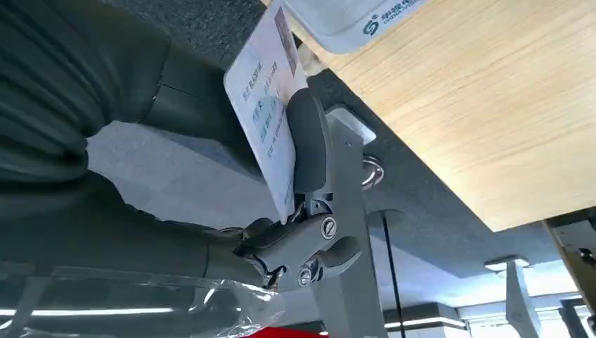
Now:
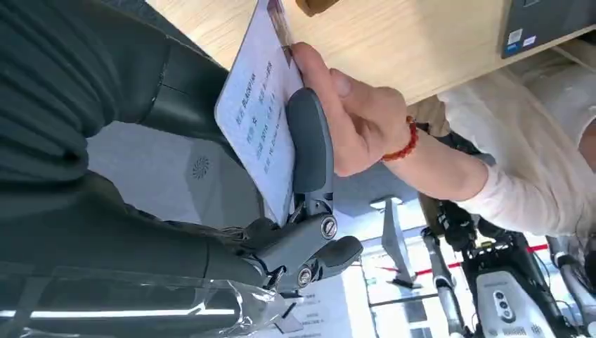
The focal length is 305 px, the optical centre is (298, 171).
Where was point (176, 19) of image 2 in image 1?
[367, 102]
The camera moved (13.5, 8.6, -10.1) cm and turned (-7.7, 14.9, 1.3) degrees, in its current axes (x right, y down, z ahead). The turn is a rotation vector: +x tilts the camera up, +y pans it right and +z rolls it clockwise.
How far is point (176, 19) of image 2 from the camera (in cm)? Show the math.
Match in image 1: (367, 102)
Lens distortion: small
Corrected for the turn = (367, 102) rotated by (7.7, -14.9, -1.3) degrees = (285, 59)
Disparity in x = 285 - 176 = 109 px
Pixels from centre = 285 - 298 = -13 px
Depth = (focal length · move right - pixels from centre · move ahead) / disparity = (305 · 13.5 - (-13) · (-10.1)) / 109 = (4117.5 - 131.3) / 109 = 3986.2 / 109 = 36.6 cm
